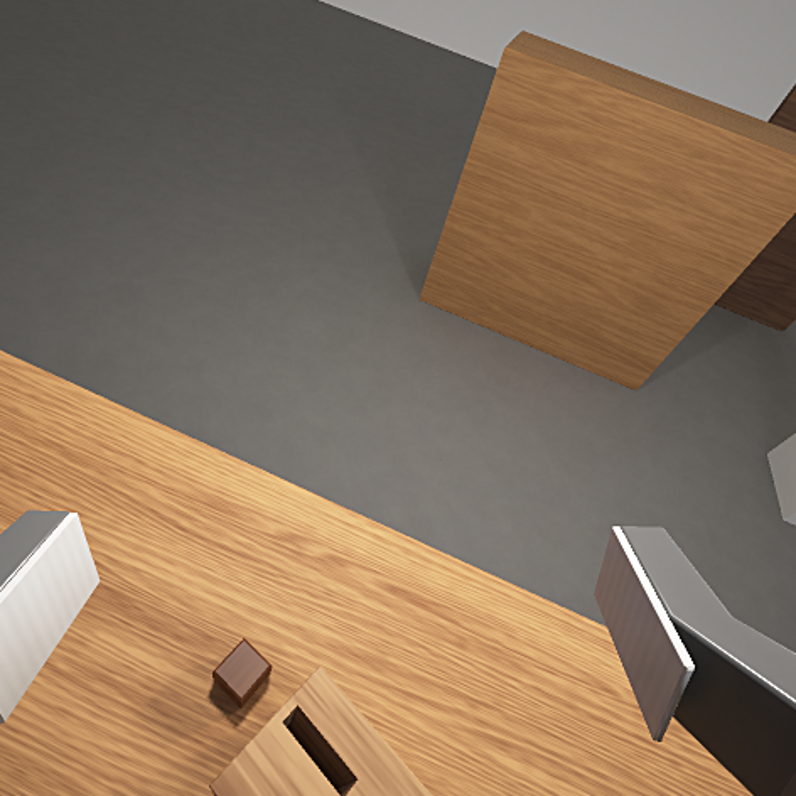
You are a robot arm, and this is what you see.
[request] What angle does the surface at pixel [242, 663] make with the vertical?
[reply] 90°
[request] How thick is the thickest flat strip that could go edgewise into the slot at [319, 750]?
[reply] 10 mm
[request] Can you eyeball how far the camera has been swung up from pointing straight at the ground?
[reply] 42°
